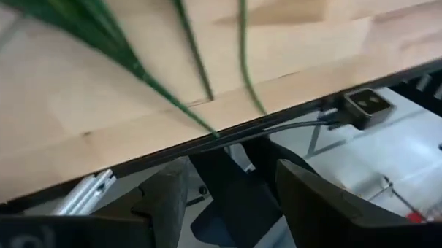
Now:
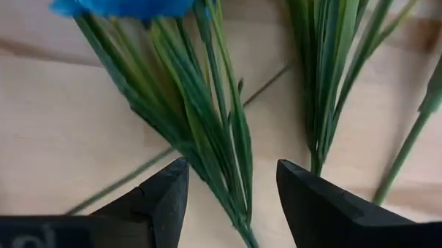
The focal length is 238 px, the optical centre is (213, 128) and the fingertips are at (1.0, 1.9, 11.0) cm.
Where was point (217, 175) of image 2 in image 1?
[102, 40]
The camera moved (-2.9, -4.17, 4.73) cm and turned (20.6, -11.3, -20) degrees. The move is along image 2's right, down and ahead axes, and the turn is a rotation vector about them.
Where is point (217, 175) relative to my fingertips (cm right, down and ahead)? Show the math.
Match in image 1: (102, 40)
Lens distortion: small
Without the rotation = (102, 40) rotated by (-20.6, 11.3, 20) degrees = (178, 110)
Shift in y = 110 - 175 = -65 px
Pixels from centre = 110 - 128 = -18 px
Depth = (focal length * move down - pixels from centre * move ahead) / shift = (238 * (-4.17) - (-18) * 4.73) / (-65) = (-992.46 - (-85.14)) / (-65) = -907.32 / (-65) = 14.0 cm
Right of the camera = (x - centre x) * depth / focal length = (217 - 213) * 14.0 / 238 = 0.2 cm
Down from the camera = (y - centre y) * depth / focal length = (175 - 128) * 14.0 / 238 = 2.8 cm
From the fingertips = (right, down, depth) - fingertips = (0.2, 2.8, 14.0) - (1.0, 1.9, 11.0) = (-0.8, 0.9, 3.0) cm
Between the fingers? no
